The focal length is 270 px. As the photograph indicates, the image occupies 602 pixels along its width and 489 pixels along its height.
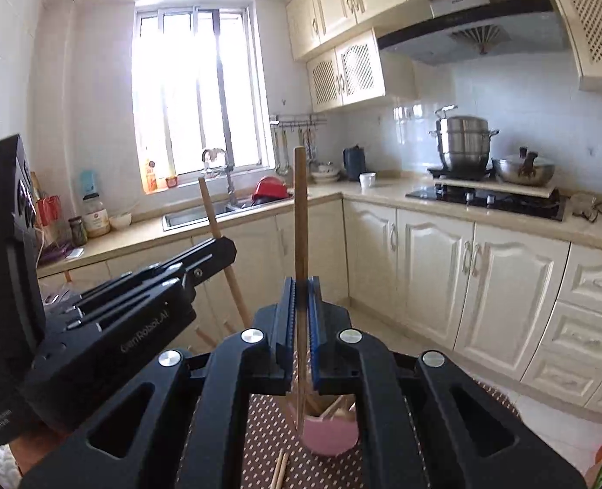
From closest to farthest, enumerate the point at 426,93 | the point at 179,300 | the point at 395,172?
1. the point at 179,300
2. the point at 426,93
3. the point at 395,172

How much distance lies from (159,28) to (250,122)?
1049 mm

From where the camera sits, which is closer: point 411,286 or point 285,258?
point 411,286

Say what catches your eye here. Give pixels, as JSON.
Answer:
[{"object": "dotted tablecloth", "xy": [321, 483]}]

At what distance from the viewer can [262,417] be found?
13.51 inches

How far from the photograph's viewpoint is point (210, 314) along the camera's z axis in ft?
4.183

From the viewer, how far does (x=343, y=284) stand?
170.4 cm

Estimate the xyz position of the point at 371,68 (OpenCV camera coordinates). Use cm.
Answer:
(42.5, -104.1, 130.2)

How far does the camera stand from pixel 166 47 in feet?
4.274

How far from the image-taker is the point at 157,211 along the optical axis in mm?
1503

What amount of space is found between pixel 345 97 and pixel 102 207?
5.598 ft

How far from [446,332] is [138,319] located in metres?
1.356

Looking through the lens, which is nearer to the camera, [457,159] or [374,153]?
[457,159]

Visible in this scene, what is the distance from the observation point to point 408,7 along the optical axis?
0.854 m

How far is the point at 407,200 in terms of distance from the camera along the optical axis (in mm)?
1131

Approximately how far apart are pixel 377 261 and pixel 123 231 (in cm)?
142.4

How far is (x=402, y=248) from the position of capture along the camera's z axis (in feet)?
4.080

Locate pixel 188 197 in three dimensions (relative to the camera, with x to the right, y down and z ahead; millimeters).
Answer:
(-731, -296, 1607)
